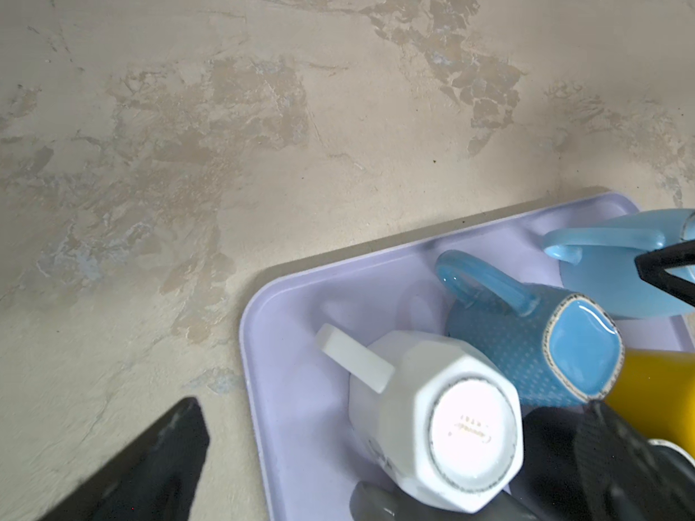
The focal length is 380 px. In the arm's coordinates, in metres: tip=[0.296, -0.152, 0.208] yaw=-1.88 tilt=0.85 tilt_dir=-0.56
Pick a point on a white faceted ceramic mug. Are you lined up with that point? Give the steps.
White faceted ceramic mug: pixel (433, 404)
Where the gripper would land, going straight down: (327, 377)
Error right in the picture ≈ 0.038 m
Error up in the picture ≈ -0.006 m
Picture right, in the arm's axes = (cos(yaw), sin(yaw)) = (cos(-1.88), sin(-1.88)) = (-0.304, -0.953)
Picture up, in the arm's axes = (-sin(yaw), cos(yaw)) = (0.953, -0.304)
Move = error right × picture right + error up × picture up = 0.038 × (-0.304, -0.953) + (-0.006) × (0.953, -0.304) = (-0.017, -0.034) m
Goal = tip + move = (0.296, -0.152) + (-0.017, -0.034) = (0.279, -0.186) m
Length of the move = √((-0.017)² + (-0.034)²) = 0.038 m
Lined up (within 0.02 m)? 0.038 ≥ 0.02, so no
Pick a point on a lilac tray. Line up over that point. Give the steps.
Lilac tray: pixel (380, 292)
Where the gripper would land, going straight down: (327, 377)
Error right in the picture ≈ 0.036 m
Error up in the picture ≈ 0.057 m
Picture right, in the arm's axes = (cos(yaw), sin(yaw)) = (cos(-1.88), sin(-1.88)) = (-0.304, -0.953)
Picture up, in the arm's axes = (-sin(yaw), cos(yaw)) = (0.953, -0.304)
Move = error right × picture right + error up × picture up = 0.036 × (-0.304, -0.953) + 0.057 × (0.953, -0.304) = (0.043, -0.052) m
Goal = tip + move = (0.296, -0.152) + (0.043, -0.052) = (0.339, -0.204) m
Length of the move = √(0.043² + (-0.052)²) = 0.067 m
Lined up before the move (within 0.02 m)? 0.067 ≥ 0.02, so no
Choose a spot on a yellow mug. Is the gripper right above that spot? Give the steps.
Yellow mug: pixel (691, 399)
Where the gripper would land, going straight down: (327, 377)
Error right in the picture ≈ 0.219 m
Error up in the picture ≈ -0.012 m
Picture right, in the arm's axes = (cos(yaw), sin(yaw)) = (cos(-1.88), sin(-1.88)) = (-0.304, -0.953)
Picture up, in the arm's axes = (-sin(yaw), cos(yaw)) = (0.953, -0.304)
Move = error right × picture right + error up × picture up = 0.219 × (-0.304, -0.953) + (-0.012) × (0.953, -0.304) = (-0.078, -0.205) m
Goal = tip + move = (0.296, -0.152) + (-0.078, -0.205) = (0.218, -0.357) m
Length of the move = √((-0.078)² + (-0.205)²) = 0.219 m
Lined up (within 0.02 m)? 0.219 ≥ 0.02, so no
